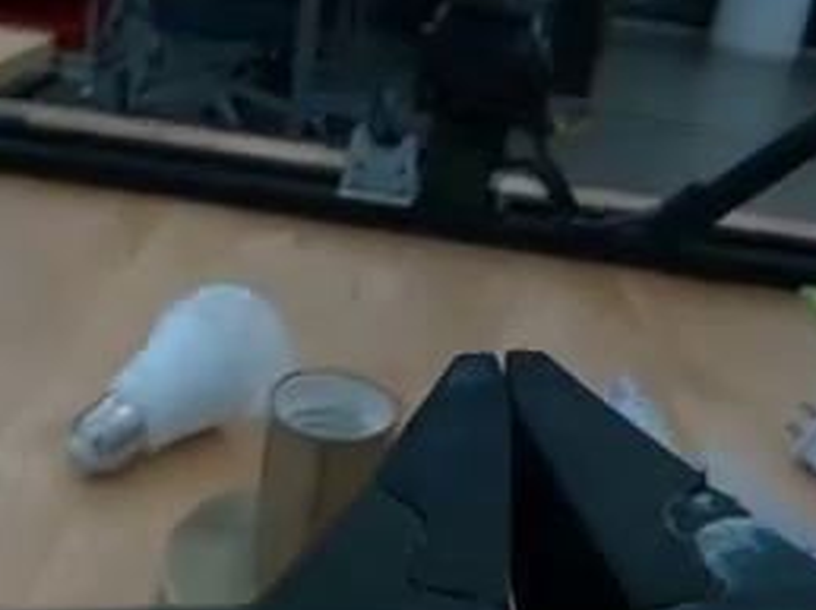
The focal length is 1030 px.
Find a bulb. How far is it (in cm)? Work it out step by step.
Location: (194, 384)
Edge pixels: (100, 402), (282, 329)
Size in pixels = sqrt((282 - 100)**2 + (402 - 329)**2) = 196 px
Real size ~ 8.0 cm
Depth = focal length * real size / size in pixels = 1030 * 8.0 / 196 = 42.0 cm
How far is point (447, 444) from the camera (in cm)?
8.1
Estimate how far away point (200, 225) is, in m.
0.660
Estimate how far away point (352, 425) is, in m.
0.308
